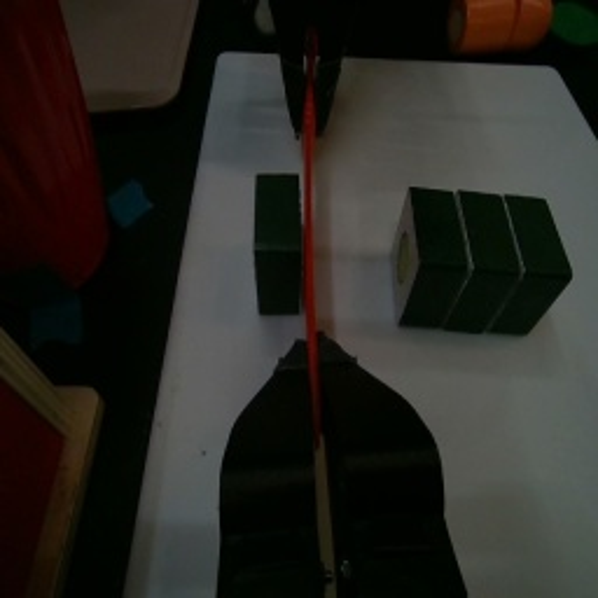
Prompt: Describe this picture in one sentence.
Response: In a dimly lit view, a black gripper with a red strip running between its two ends is over a white board holding dark green blocks, with red and orange objects around the edges.

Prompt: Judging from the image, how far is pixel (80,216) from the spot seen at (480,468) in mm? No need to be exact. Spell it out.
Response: Two hundred eight millimetres

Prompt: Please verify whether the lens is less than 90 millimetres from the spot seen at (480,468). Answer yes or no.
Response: No

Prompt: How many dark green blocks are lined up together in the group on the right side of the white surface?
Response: There are three dark green blocks in that group.

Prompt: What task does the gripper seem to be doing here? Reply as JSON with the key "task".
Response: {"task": "handling or arranging dark green blocks on a white board"}

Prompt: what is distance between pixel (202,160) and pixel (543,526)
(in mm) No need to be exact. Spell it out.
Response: Two hundred forty-two millimetres

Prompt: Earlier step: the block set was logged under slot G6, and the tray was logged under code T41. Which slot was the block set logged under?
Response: Slot G6

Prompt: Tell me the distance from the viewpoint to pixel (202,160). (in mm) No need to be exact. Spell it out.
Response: Two hundred forty-eight millimetres

